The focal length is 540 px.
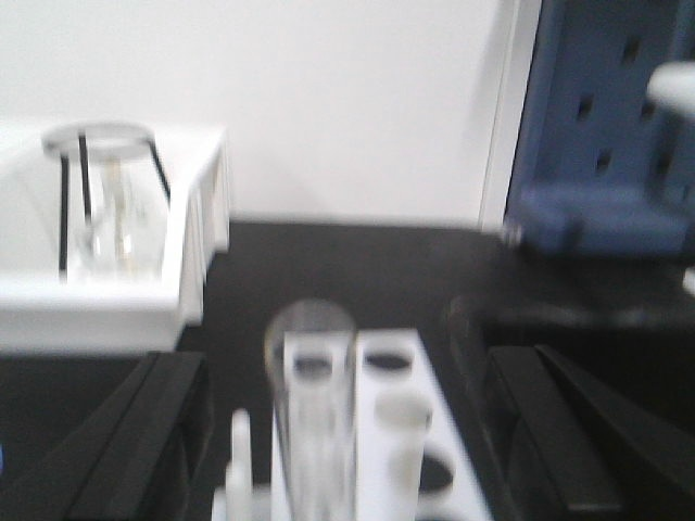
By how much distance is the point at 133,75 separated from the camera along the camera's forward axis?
58.5 cm

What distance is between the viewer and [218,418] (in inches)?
13.58

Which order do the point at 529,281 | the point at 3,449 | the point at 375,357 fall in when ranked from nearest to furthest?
the point at 375,357
the point at 3,449
the point at 529,281

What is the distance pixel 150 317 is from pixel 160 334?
18mm

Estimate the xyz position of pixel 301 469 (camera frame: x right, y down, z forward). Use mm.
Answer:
(-14, 66, 160)

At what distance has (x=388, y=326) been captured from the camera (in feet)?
1.469

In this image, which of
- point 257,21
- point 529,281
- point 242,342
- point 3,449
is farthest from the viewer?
point 257,21

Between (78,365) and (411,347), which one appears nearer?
(411,347)

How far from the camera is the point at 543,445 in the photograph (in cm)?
8.0

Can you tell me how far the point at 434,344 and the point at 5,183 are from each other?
35.2 cm

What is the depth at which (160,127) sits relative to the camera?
608 mm

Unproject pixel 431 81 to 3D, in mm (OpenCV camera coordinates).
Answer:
(90, -178, 593)

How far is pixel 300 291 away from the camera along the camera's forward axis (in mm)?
494

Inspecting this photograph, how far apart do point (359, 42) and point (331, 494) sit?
502 mm

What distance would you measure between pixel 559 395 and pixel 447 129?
55.1 cm

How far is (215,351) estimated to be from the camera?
40.9cm

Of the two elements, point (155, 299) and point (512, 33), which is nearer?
point (155, 299)

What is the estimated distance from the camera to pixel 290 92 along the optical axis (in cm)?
59.5

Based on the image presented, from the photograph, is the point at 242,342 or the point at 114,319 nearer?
the point at 114,319

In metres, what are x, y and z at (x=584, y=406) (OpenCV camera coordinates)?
(0.037, 0.026, 0.086)

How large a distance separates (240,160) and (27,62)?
24.1 centimetres

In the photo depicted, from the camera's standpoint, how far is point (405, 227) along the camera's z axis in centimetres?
64.0

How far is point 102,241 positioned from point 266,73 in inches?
10.16
